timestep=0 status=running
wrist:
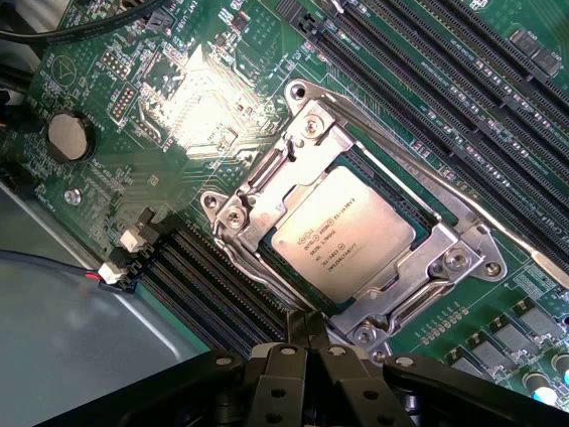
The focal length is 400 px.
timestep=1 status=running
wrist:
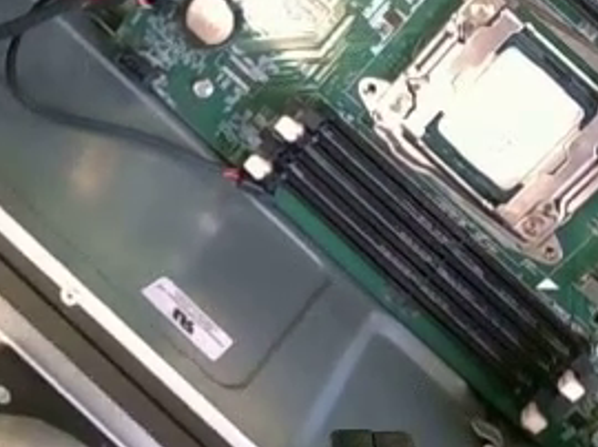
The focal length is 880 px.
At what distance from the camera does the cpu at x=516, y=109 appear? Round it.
32cm
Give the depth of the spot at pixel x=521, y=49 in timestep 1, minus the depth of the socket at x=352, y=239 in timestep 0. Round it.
17cm
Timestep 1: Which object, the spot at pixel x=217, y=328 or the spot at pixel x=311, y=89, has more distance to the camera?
the spot at pixel x=311, y=89
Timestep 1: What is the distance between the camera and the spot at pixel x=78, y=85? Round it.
33cm
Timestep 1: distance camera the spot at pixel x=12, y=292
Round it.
23cm
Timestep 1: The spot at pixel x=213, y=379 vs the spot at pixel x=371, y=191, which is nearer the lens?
the spot at pixel x=213, y=379
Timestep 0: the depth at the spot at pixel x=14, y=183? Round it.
18cm
